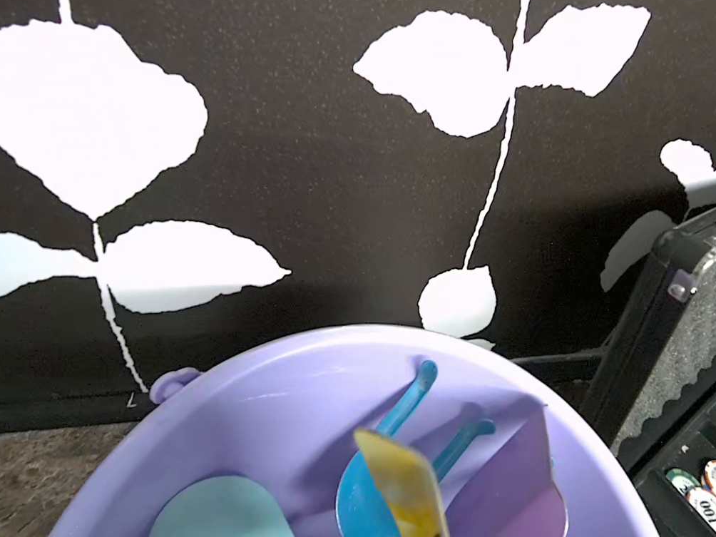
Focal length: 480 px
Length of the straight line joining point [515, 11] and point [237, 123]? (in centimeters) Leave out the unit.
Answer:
16
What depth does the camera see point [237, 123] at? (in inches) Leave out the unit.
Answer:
11
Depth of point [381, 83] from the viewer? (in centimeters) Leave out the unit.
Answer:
28
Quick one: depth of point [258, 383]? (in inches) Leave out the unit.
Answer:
8
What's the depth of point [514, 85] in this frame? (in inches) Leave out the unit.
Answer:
11
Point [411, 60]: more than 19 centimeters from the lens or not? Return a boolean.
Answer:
true
